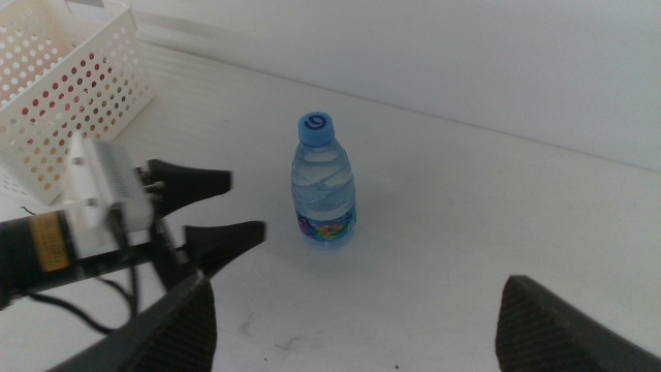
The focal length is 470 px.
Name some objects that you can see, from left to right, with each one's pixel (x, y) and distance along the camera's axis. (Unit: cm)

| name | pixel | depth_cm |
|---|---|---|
| white plastic basket | [63, 71] | 54.0 |
| clear plastic water bottle | [322, 182] | 43.6 |

